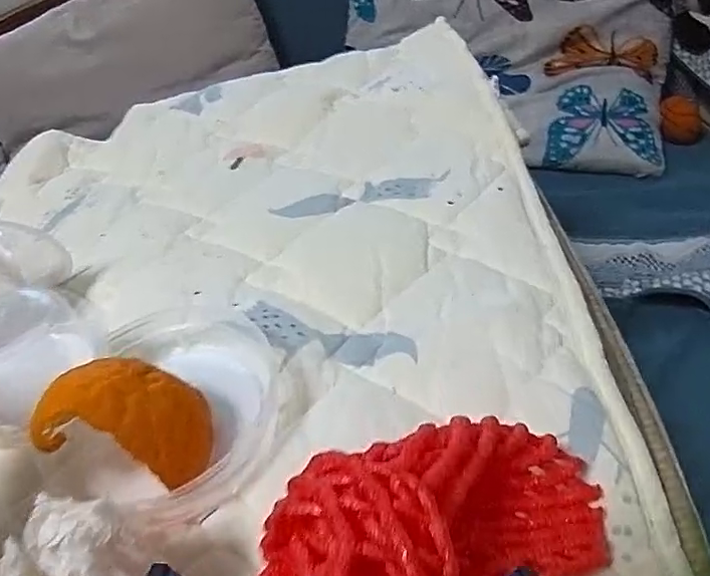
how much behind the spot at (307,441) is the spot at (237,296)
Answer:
7.5 cm.
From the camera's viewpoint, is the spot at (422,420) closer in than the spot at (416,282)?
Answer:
Yes.
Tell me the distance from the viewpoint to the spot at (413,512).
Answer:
11.5 cm.
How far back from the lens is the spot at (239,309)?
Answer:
26.7 cm.
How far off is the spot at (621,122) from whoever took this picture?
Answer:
91.6 cm.
